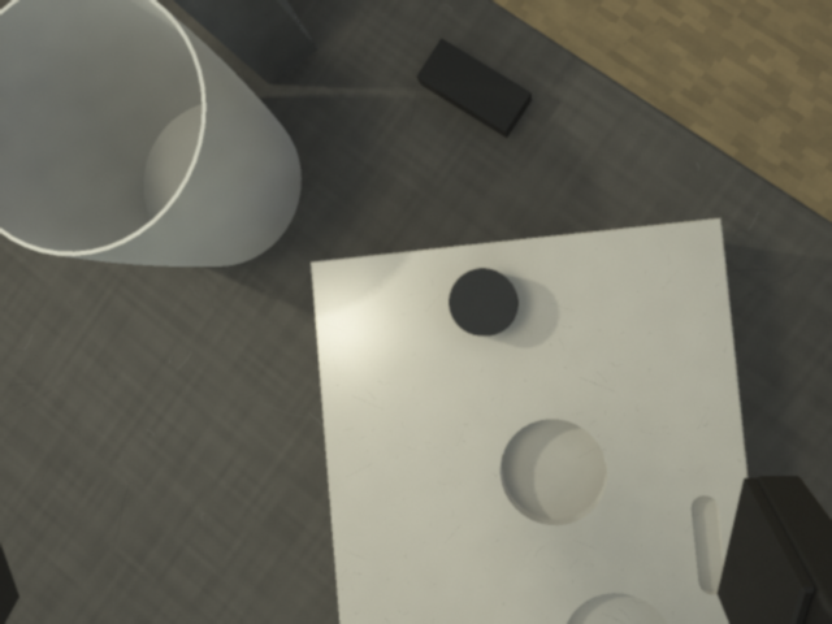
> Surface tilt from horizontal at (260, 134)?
87°
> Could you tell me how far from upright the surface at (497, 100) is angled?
90°
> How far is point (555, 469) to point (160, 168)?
25 cm
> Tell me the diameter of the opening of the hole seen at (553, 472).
4 cm
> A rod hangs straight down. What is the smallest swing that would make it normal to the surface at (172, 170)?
0°
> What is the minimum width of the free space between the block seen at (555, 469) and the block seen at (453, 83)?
6 cm
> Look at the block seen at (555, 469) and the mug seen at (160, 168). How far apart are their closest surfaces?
3 cm
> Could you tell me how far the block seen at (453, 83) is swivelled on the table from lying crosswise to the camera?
34°
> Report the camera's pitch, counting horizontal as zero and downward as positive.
80°
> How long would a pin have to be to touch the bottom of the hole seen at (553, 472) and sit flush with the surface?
1 cm
